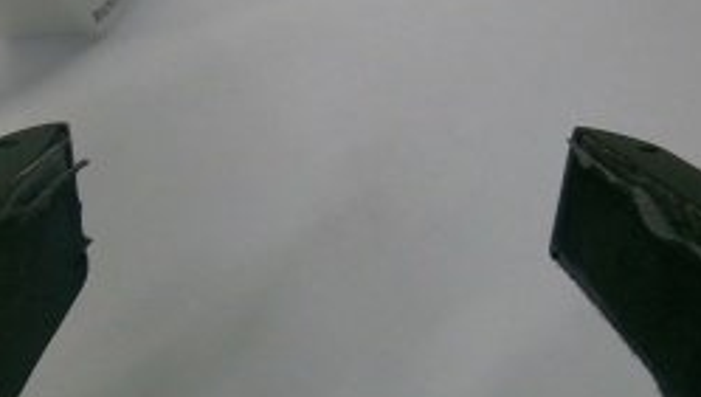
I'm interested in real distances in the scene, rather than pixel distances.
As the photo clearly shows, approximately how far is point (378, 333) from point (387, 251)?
0.022 m

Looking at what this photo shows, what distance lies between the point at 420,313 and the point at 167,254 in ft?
0.216

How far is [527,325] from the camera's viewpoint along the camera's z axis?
0.163m

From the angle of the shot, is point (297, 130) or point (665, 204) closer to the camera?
point (665, 204)

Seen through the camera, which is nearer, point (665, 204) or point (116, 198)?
point (665, 204)

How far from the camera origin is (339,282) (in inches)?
6.20

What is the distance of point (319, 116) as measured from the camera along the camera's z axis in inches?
7.20

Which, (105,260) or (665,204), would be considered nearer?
(665,204)

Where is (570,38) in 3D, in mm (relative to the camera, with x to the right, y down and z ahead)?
(76, -56, 221)

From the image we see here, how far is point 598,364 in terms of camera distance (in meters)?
0.162

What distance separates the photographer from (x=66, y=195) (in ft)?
0.295

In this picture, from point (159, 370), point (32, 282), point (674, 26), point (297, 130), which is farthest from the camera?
point (674, 26)

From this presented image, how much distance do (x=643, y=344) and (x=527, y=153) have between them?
0.110m

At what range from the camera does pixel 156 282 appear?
0.483ft

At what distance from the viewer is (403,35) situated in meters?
0.207

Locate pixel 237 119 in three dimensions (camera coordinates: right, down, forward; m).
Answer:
(-0.033, -0.023, 0.176)

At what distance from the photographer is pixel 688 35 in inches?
9.19

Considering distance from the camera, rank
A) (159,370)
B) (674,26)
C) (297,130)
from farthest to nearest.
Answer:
1. (674,26)
2. (297,130)
3. (159,370)

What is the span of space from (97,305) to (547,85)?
15.4 centimetres

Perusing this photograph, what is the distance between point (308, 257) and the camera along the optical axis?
15.9 cm

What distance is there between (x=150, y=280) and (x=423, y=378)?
0.231ft

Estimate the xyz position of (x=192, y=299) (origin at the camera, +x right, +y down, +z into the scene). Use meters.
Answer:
(-0.039, 0.025, 0.147)

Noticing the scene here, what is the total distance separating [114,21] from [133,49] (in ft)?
0.039
